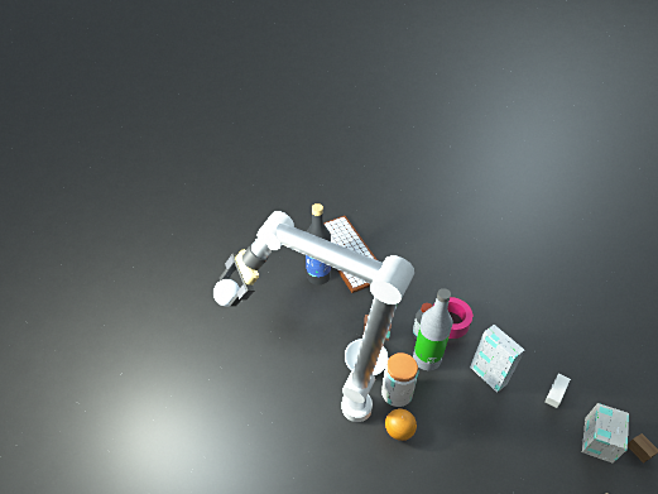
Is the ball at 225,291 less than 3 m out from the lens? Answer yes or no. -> Yes
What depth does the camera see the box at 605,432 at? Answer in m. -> 1.33 m
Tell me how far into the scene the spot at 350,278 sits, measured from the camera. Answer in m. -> 1.71 m
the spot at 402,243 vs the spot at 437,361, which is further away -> The spot at 402,243
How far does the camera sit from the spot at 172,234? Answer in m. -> 1.86 m
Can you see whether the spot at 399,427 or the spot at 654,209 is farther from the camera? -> The spot at 654,209
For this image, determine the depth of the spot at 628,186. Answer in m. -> 2.01 m
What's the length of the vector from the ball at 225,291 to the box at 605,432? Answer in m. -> 0.94 m
